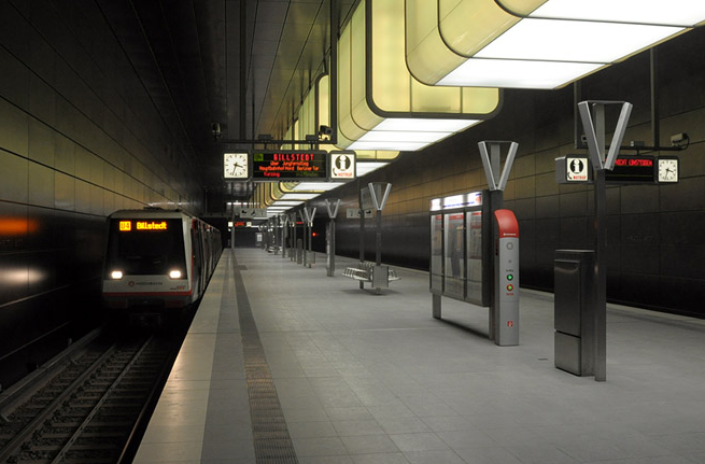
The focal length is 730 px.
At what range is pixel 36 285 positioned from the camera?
11369mm

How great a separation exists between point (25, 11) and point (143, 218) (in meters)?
6.04

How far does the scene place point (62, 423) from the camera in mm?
9261

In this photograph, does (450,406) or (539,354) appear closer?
(450,406)

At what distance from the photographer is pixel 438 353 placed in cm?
958

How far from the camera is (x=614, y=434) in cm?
563

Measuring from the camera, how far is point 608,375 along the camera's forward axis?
7972 millimetres

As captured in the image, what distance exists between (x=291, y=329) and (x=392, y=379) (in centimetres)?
450

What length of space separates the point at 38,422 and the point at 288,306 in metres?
7.70

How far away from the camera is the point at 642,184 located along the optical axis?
528 inches

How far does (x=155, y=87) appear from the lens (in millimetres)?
23864

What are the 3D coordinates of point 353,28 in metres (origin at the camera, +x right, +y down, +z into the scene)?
(0.02, -3.92, 13.87)

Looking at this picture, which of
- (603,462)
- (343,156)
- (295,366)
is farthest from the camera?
(343,156)

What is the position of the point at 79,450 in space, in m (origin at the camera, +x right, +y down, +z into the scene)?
(-2.97, 2.37, 8.32)

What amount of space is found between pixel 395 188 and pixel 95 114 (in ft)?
70.8

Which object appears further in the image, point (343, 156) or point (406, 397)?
point (343, 156)

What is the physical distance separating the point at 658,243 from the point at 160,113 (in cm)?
1888

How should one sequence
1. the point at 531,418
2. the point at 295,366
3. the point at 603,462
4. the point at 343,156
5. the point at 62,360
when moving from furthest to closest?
1. the point at 343,156
2. the point at 62,360
3. the point at 295,366
4. the point at 531,418
5. the point at 603,462

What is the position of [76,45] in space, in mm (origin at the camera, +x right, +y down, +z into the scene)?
(-5167, -3508, 13831)

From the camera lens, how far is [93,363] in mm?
13390

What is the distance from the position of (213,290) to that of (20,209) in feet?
39.2

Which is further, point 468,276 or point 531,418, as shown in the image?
point 468,276

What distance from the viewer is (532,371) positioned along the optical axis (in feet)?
27.0
